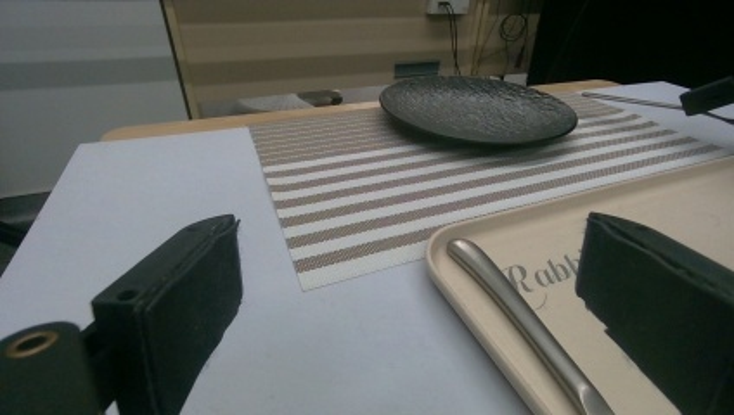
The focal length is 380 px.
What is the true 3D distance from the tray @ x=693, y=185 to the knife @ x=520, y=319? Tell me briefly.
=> I get 24.4cm.
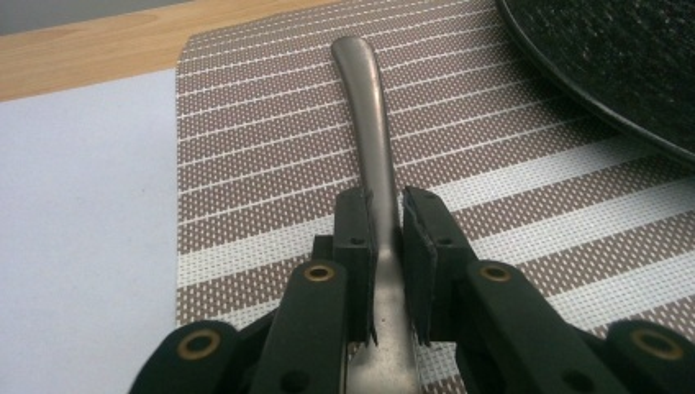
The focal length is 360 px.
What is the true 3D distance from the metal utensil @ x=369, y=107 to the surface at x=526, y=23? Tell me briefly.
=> I get 6.6cm.
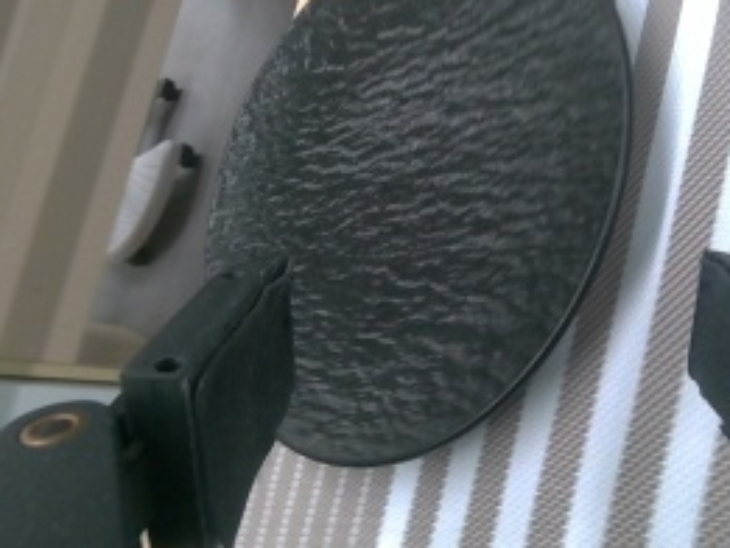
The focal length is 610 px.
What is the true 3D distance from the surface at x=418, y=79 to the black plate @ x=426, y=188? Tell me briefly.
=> I get 4.7cm.
